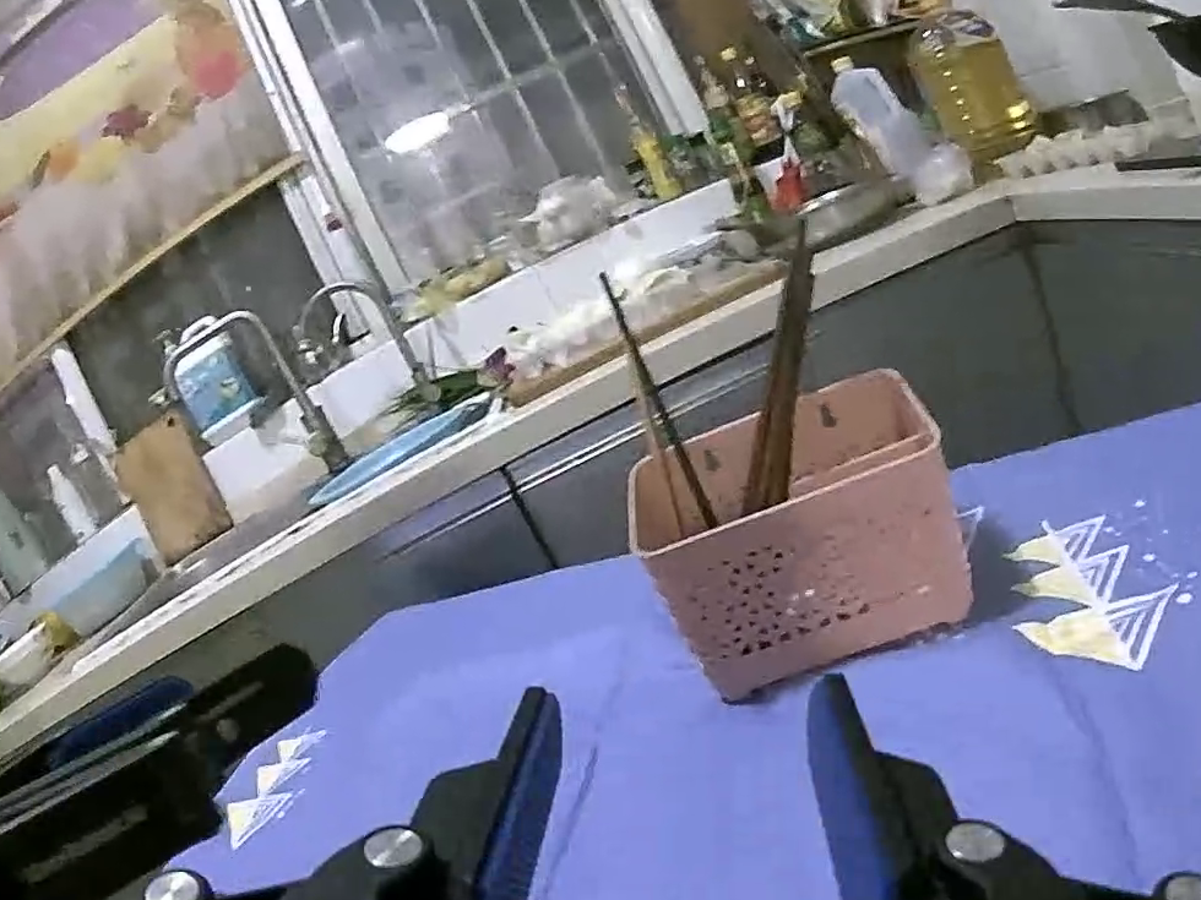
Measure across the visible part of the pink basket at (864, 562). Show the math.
Real size ≈ 15.3 cm
Edge pixels: (656, 585), (947, 485)
Apparent size = √((947 − 656)² + (585 − 485)²) = 308 px
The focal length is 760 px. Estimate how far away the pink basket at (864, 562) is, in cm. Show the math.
Distance from the camera = focal length × real size ÷ apparent size = 760 × 15.3 ÷ 308 = 37.8 cm
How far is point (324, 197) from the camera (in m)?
1.244
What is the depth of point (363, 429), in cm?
129.0
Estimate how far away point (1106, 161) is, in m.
0.809
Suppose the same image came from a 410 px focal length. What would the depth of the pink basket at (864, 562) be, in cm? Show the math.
Distance from the camera = focal length × real size ÷ apparent size = 410 × 15.3 ÷ 308 = 20.4 cm
